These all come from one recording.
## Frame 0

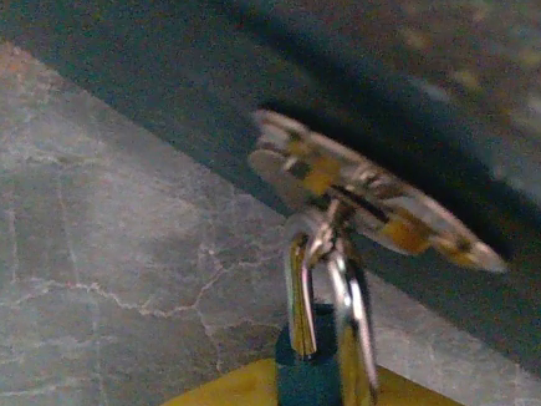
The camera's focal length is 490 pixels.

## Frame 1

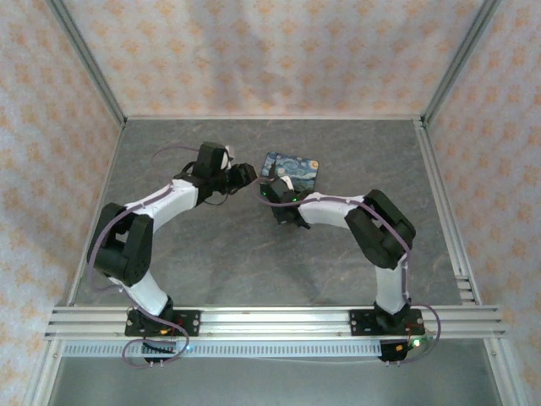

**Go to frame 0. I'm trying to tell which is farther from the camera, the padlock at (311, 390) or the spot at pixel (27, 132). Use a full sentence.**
Seen from the camera, of the padlock at (311, 390) and the spot at pixel (27, 132) the further one is the spot at pixel (27, 132).

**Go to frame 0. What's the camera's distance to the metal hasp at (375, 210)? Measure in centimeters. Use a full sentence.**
The metal hasp at (375, 210) lies at roughly 5.7cm from the camera.

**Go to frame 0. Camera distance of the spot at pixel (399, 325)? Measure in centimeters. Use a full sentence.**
The depth of the spot at pixel (399, 325) is 10.1cm.

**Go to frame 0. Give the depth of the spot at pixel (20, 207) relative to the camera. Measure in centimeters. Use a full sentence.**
Along the camera's viewing axis, the spot at pixel (20, 207) is 9.7cm out.

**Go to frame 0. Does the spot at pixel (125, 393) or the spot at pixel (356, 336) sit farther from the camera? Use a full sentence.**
Checking the spot at pixel (125, 393) against the spot at pixel (356, 336), the farther from the camera turns out to be the spot at pixel (125, 393).

